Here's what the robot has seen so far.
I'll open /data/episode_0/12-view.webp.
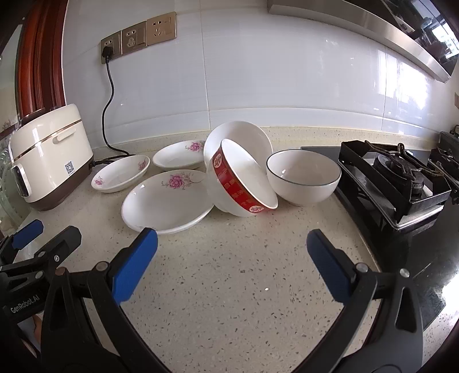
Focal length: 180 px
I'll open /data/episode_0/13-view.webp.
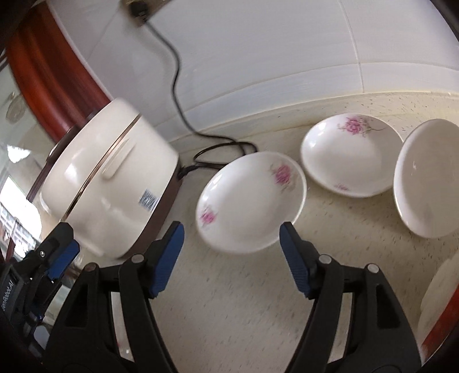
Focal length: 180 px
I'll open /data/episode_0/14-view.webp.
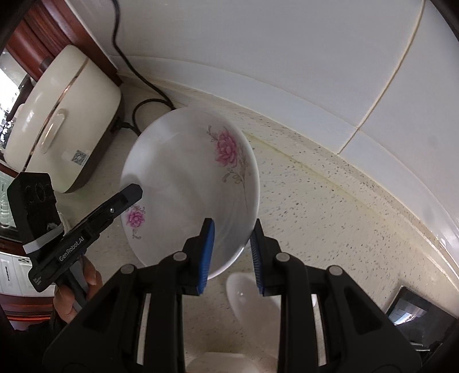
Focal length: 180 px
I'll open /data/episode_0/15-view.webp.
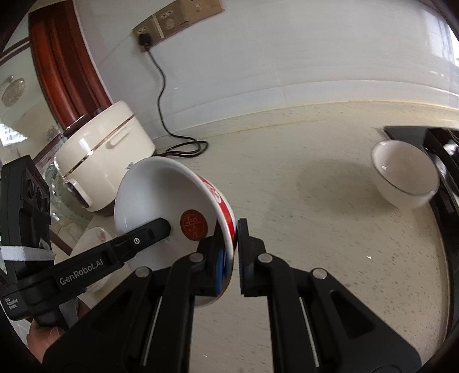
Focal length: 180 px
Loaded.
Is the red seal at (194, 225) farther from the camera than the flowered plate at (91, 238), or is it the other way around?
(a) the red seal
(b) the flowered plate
b
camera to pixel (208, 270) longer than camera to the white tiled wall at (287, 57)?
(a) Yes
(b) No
b
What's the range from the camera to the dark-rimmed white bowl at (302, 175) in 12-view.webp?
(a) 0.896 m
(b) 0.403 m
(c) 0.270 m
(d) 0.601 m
c
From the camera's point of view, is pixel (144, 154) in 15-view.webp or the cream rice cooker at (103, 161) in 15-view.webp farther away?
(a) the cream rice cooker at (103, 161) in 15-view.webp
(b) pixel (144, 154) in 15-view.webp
b
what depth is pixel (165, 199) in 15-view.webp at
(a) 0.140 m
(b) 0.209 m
a
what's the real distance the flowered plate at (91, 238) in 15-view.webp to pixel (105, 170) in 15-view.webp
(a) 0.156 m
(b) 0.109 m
a
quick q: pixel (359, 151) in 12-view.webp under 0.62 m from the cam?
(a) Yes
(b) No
a
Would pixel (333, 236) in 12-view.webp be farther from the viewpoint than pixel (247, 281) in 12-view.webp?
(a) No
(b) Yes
b
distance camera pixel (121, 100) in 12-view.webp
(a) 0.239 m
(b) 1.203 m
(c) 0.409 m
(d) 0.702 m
c
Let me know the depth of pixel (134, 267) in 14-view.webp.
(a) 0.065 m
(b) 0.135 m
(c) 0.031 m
a
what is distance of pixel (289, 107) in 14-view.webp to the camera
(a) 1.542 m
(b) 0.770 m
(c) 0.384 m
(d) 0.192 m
d
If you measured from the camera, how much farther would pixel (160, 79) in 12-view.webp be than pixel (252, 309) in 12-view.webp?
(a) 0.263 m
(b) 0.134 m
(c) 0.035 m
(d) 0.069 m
a
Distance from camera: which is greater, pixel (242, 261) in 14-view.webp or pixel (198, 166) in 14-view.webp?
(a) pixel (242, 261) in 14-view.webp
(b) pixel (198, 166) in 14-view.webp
a
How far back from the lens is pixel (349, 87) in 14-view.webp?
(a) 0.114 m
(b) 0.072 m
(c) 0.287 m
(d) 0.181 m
a
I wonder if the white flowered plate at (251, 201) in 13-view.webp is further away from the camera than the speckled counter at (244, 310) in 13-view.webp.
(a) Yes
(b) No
a
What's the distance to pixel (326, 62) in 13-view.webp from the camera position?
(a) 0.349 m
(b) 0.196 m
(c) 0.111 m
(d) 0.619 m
b
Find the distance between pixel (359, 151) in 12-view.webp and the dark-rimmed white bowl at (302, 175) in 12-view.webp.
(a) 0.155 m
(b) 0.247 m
a
